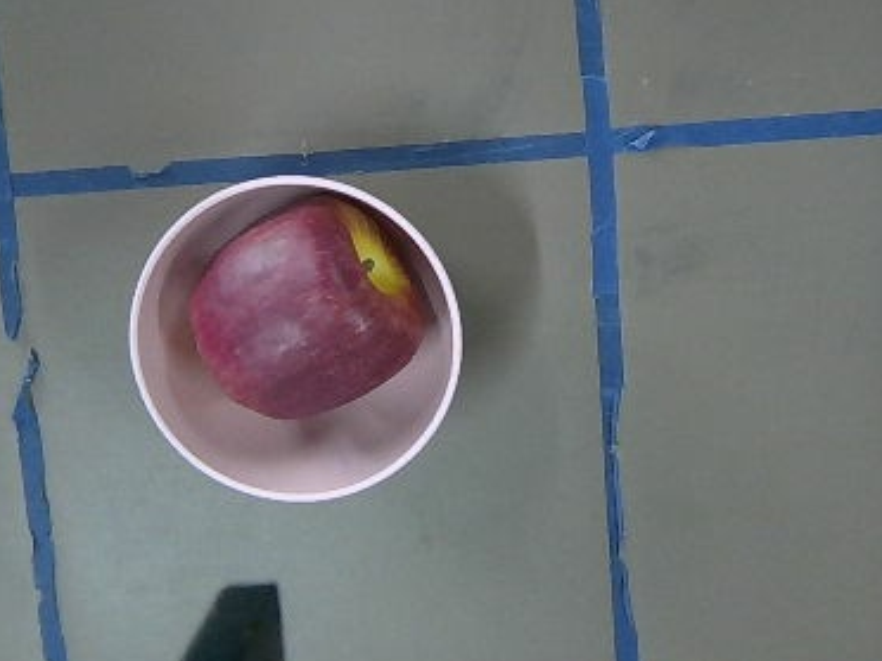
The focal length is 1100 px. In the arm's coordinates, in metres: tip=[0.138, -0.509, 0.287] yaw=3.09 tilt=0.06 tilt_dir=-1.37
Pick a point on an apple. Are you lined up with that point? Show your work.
Apple: at (311, 311)
Going straight down, the gripper lands at: (576, 319)
Offset right in the picture ≈ -0.093 m
Offset up in the picture ≈ 0.013 m
Picture right, in the arm's axes = (cos(yaw), sin(yaw)) = (cos(3.09), sin(3.09)) = (-0.999, 0.052)
Picture up, in the arm's axes = (-sin(yaw), cos(yaw)) = (-0.052, -0.999)
Move = offset right × picture right + offset up × picture up = -0.093 × (-0.999, 0.052) + 0.013 × (-0.052, -0.999) = (0.092, -0.018) m
New position = tip + move = (0.138, -0.509) + (0.092, -0.018) = (0.230, -0.527) m
Distance to move = √(0.092² + (-0.018)²) = 0.094 m
Lined up (within 0.02 m)? 0.094 ≥ 0.02, so no
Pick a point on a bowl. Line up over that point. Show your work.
Bowl: at (330, 453)
Going straight down, the gripper lands at: (576, 319)
Offset right in the picture ≈ -0.094 m
Offset up in the picture ≈ -0.046 m
Picture right, in the arm's axes = (cos(yaw), sin(yaw)) = (cos(3.09), sin(3.09)) = (-0.999, 0.052)
Picture up, in the arm's axes = (-sin(yaw), cos(yaw)) = (-0.052, -0.999)
Move = offset right × picture right + offset up × picture up = -0.094 × (-0.999, 0.052) + (-0.046) × (-0.052, -0.999) = (0.096, 0.041) m
New position = tip + move = (0.138, -0.509) + (0.096, 0.041) = (0.234, -0.468) m
Distance to move = √(0.096² + 0.041²) = 0.104 m
Already lined up (within 0.02 m)? 0.104 ≥ 0.02, so no
